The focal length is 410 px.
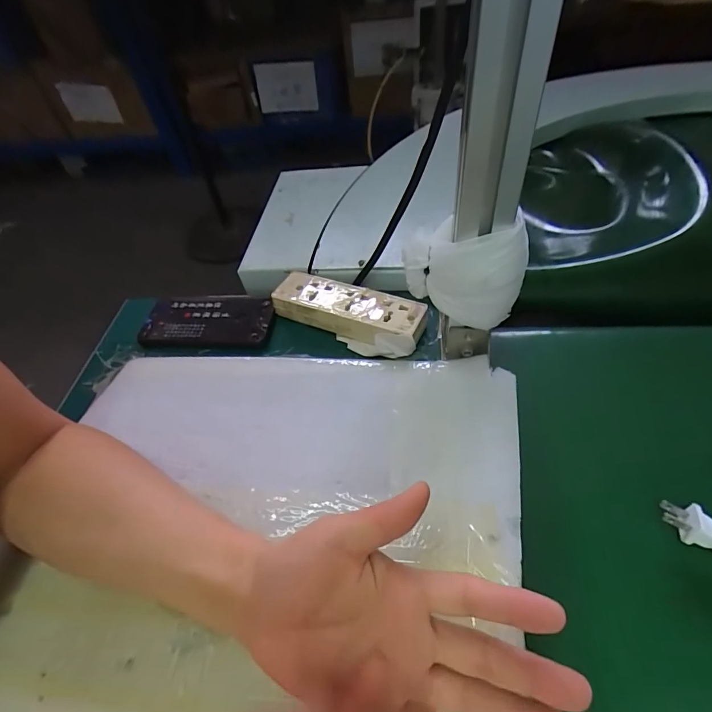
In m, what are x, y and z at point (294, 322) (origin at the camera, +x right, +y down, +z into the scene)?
(-0.071, -0.038, 0.467)

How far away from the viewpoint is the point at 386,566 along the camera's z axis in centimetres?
21.3

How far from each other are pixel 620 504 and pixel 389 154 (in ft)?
1.833

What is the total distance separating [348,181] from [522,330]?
0.331 metres

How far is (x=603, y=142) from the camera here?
0.685 meters

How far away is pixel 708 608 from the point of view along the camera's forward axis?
407 millimetres

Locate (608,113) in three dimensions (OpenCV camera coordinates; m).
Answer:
(0.416, -0.401, 0.668)

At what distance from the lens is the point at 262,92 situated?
226.2cm

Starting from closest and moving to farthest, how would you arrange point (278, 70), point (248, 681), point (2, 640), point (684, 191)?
point (248, 681)
point (2, 640)
point (684, 191)
point (278, 70)

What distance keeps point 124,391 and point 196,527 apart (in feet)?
0.745

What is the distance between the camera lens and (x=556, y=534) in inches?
19.84

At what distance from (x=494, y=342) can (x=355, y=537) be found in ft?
1.108

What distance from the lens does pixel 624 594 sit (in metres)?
0.452

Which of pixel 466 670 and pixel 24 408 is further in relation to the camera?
pixel 24 408

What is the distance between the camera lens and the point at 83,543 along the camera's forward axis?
0.269 m

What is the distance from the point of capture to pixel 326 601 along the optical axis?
20.8cm

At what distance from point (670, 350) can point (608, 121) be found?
46.1 cm

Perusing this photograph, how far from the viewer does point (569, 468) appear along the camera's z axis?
0.498 meters

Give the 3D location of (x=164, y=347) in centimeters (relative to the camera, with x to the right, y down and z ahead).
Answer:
(-21.9, -0.9, 46.2)

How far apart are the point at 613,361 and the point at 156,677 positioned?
0.501 meters

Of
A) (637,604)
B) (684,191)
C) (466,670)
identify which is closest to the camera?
(466,670)

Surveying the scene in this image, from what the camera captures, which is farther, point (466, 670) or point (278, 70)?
point (278, 70)
